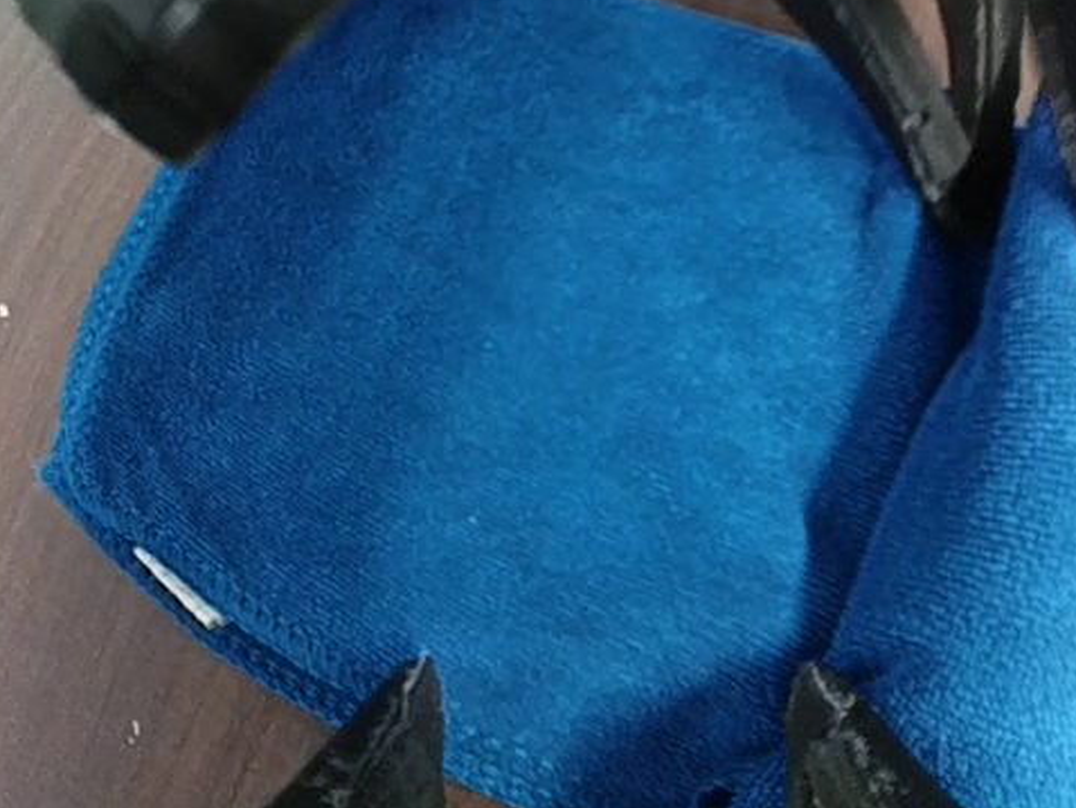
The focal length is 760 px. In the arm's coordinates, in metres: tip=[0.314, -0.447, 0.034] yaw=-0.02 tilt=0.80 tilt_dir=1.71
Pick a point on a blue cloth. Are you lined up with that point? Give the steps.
Blue cloth: pixel (554, 356)
Going straight down, the gripper lands at: (625, 694)
Error right in the image ≈ -0.012 m
Error up in the image ≈ 0.053 m
Image right, in the arm's axes = (cos(yaw), sin(yaw)) = (cos(-0.02), sin(-0.02)) = (1.000, -0.020)
Image up, in the arm's axes = (-sin(yaw), cos(yaw)) = (0.020, 1.000)
Move = error right × image right + error up × image up = -0.012 × (1.000, -0.020) + 0.053 × (0.020, 1.000) = (-0.011, 0.053) m
Target = tip + move = (0.314, -0.447) + (-0.011, 0.053) = (0.303, -0.394) m
Distance to move = √((-0.011)² + 0.053²) = 0.054 m
Lined up (within 0.02 m)? 0.054 ≥ 0.02, so no
